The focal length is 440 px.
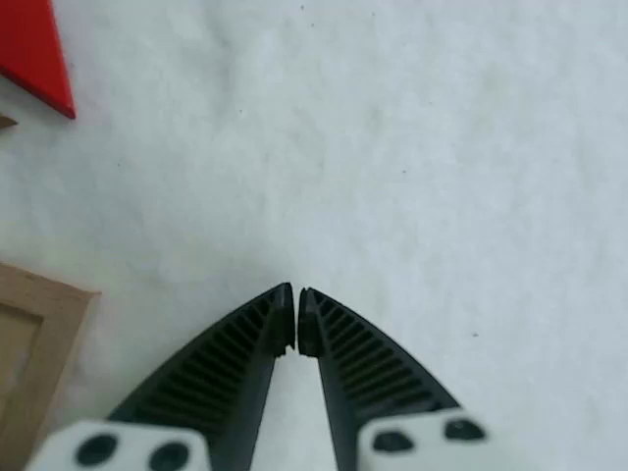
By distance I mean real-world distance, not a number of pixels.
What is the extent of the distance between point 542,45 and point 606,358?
136mm

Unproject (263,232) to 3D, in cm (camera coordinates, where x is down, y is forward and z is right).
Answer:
(-0.1, 16.4, -2.3)

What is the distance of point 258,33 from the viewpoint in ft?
0.537

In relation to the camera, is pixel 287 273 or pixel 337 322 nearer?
pixel 337 322

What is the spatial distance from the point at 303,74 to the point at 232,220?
0.062 metres

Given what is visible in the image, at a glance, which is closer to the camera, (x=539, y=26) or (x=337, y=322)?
(x=337, y=322)

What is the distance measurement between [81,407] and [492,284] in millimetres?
159

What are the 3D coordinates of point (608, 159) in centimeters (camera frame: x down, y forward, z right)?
(-3.3, 19.2, 12.2)

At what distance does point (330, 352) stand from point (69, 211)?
4.34 inches

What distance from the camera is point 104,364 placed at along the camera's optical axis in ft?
0.504

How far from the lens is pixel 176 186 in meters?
0.159

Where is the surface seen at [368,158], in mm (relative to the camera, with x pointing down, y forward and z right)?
(-30, 172, 16)

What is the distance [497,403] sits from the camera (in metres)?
0.181

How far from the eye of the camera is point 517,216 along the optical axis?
0.184 meters

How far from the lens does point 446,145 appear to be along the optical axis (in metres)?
0.179

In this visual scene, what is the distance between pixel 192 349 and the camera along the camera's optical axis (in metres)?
0.101

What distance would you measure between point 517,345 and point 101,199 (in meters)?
0.170

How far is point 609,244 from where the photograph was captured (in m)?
0.190

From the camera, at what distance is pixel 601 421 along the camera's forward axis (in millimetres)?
190

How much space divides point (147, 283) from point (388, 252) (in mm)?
89

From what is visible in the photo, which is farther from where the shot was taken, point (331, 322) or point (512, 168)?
point (512, 168)
